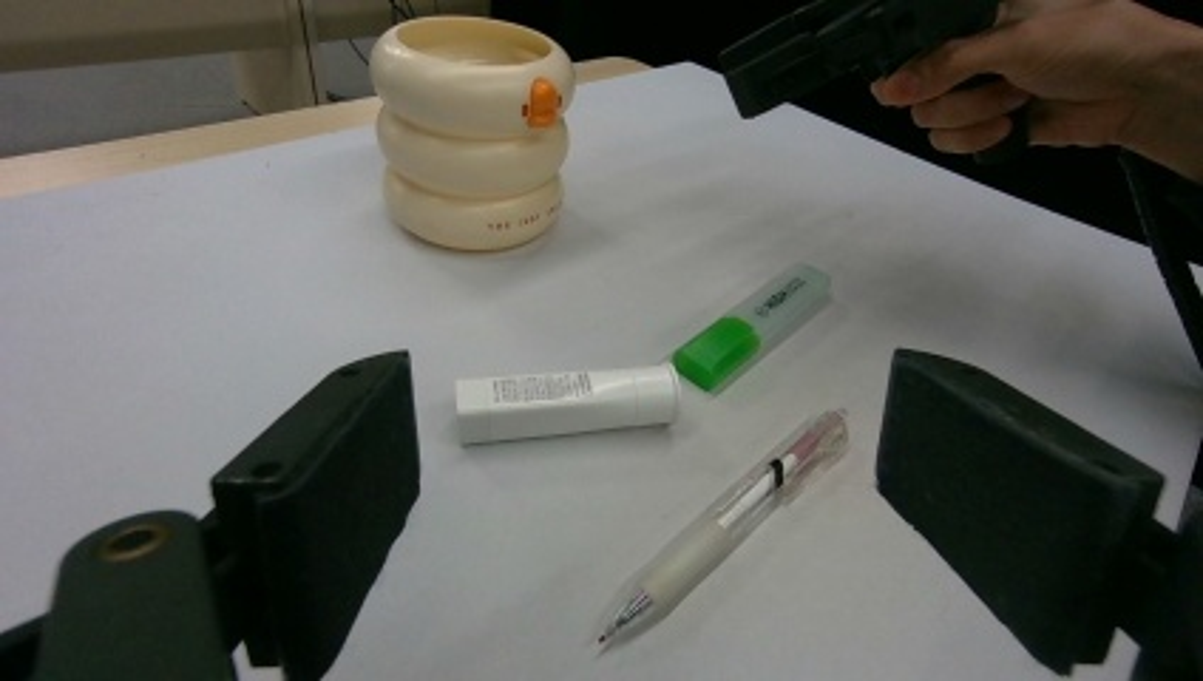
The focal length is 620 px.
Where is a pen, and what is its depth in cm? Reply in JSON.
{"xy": [812, 446], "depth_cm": 26.1}
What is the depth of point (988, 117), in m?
0.291
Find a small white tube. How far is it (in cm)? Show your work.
Pixel: (531, 404)
Edge pixels: (457, 412), (680, 389)
Size in pixels = √((680 − 457)² + (412 − 389)²) = 224 px
Real size ≈ 8.8 cm
Depth = focal length × real size / size in pixels = 620 × 8.8 / 224 = 24.4 cm
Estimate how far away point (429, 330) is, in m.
0.289
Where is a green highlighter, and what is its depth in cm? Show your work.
Pixel: (775, 310)
Edge pixels: (738, 304), (770, 347)
Size in pixels = √((770 − 738)² + (347 − 304)²) = 54 px
Real size ≈ 2.7 cm
Depth = focal length × real size / size in pixels = 620 × 2.7 / 54 = 31.0 cm
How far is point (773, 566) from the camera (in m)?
0.219
